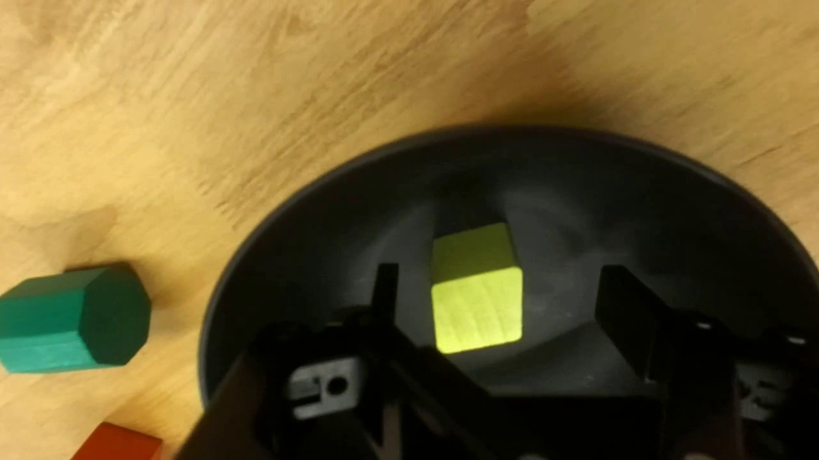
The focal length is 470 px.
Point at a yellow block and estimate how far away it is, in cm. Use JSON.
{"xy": [477, 310], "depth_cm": 14.6}
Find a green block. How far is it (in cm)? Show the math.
Position in the image: (50, 326)
Edges: (69, 271), (79, 370)
Apparent span = √((79 − 69)² + (370 − 271)²) = 100 px
Real span ≈ 3.9 cm
Depth = focal length × real span / apparent span = 470 × 3.9 / 100 = 18.3 cm
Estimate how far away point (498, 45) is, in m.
0.149
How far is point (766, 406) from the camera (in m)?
0.114
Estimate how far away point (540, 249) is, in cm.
17.5
